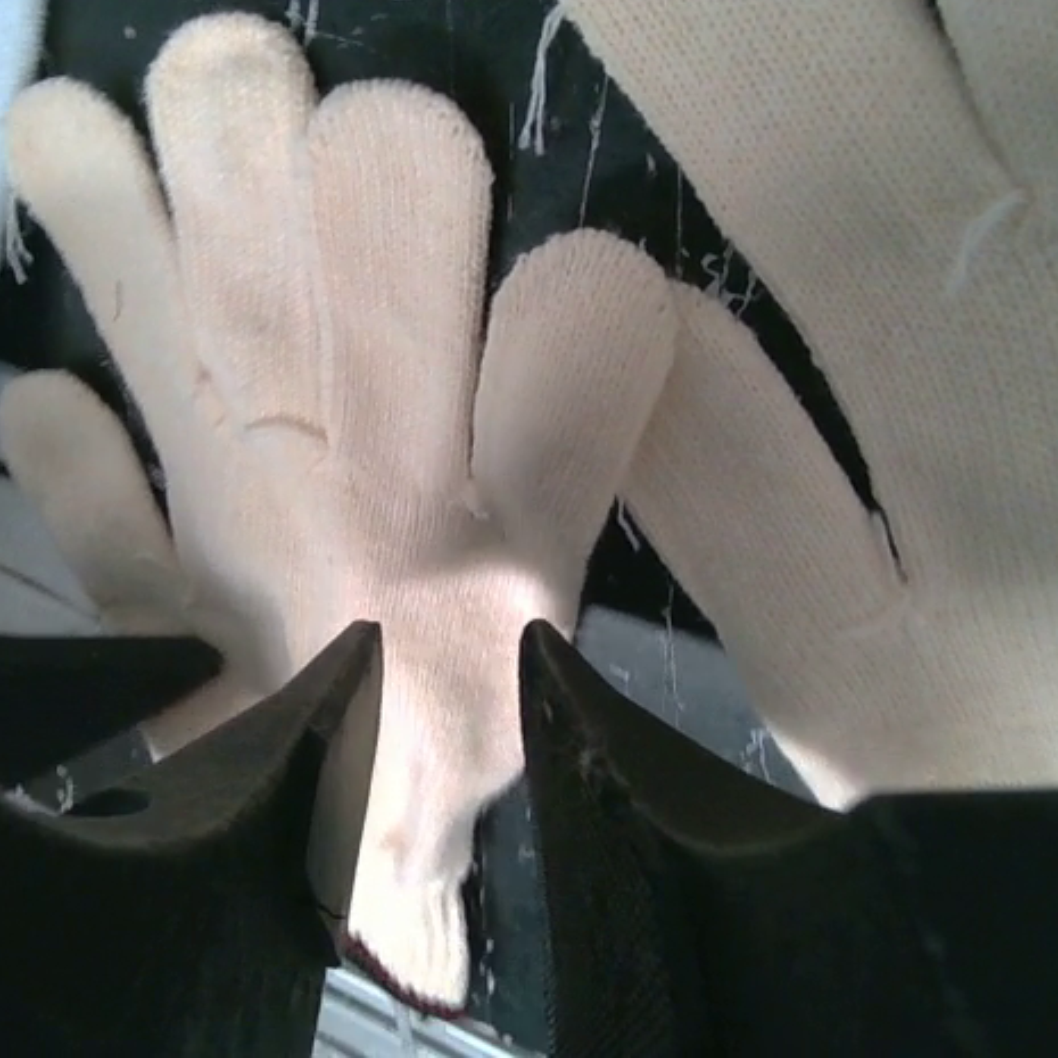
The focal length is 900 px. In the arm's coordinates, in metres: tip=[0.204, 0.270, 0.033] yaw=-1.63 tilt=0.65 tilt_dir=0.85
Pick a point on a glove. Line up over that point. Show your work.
Glove: pixel (385, 476)
Spot straight below the gripper: (483, 608)
Gap right in the image: about -0.019 m
Gap up in the image: about 0.021 m
Image right, in the arm's axes = (cos(yaw), sin(yaw)) = (cos(-1.63), sin(-1.63)) = (-0.059, -0.998)
Image up, in the arm's axes = (-sin(yaw), cos(yaw)) = (0.998, -0.059)
Move = gap right * image right + gap up * image up = -0.019 * (-0.059, -0.998) + 0.021 * (0.998, -0.059) = (0.022, 0.018) m
Target = tip + move = (0.204, 0.270) + (0.022, 0.018) = (0.226, 0.288) m
Length of the move = sqrt(0.022^2 + 0.018^2) = 0.028 m
Lined up before moving (within 0.02 m)? 0.028 >= 0.02, so no
